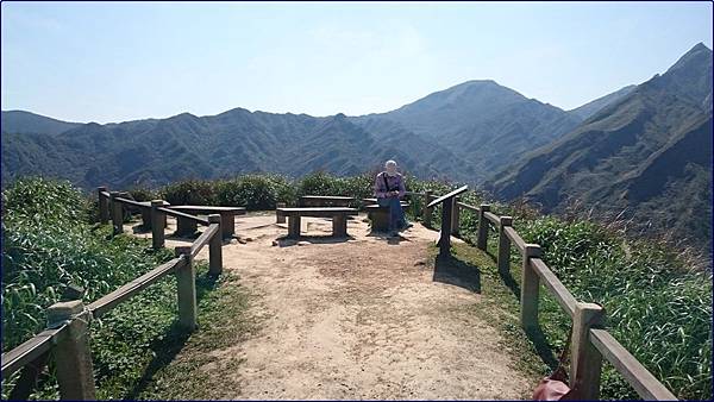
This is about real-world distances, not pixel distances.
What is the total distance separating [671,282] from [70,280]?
5718 mm

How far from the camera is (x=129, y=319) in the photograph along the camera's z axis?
13.0 feet

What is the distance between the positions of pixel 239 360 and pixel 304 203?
7.58 m

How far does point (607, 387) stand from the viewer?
3223mm

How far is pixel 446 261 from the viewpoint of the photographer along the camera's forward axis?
6.24m

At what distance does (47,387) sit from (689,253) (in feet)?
21.8

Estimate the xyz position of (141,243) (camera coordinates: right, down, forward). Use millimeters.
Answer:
(-3317, 649, 7395)

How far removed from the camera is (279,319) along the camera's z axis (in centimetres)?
423

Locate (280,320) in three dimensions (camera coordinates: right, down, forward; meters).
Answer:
(-0.67, 1.04, 4.20)

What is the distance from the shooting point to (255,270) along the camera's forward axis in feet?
19.4

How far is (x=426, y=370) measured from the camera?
323cm

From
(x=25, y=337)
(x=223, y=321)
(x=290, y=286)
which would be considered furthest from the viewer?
(x=290, y=286)

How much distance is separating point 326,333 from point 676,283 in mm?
3494

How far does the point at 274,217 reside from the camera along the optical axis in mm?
10898

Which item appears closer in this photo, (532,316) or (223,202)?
(532,316)

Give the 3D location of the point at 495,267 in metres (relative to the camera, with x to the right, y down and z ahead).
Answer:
(1.77, 0.84, 6.13)

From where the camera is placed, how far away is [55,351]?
250 cm

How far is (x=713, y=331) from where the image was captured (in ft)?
11.7

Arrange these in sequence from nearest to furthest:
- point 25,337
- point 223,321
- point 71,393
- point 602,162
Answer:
point 71,393 < point 25,337 < point 223,321 < point 602,162

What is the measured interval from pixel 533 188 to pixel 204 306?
222 ft

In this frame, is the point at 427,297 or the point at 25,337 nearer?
the point at 25,337

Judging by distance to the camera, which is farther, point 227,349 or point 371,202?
point 371,202

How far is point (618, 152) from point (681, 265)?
248ft
